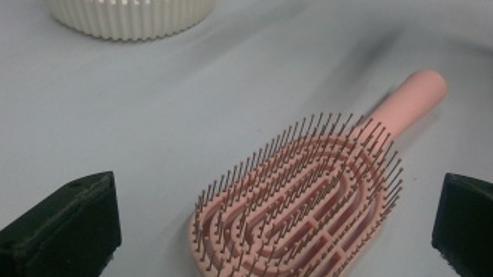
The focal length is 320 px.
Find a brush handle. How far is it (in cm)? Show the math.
Position in the image: (419, 93)
Edges: (397, 89), (424, 115)
Size in pixels = √((424 − 397)² + (115 − 89)²) = 37 px
Real size ≈ 2.6 cm
Depth = focal length × real size ÷ size in pixels = 320 × 2.6 ÷ 37 = 22.5 cm
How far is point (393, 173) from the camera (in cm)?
21.0
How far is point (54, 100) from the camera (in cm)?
20.3
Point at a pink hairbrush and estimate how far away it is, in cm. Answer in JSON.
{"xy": [292, 212], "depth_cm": 16.6}
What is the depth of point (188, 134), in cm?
20.2
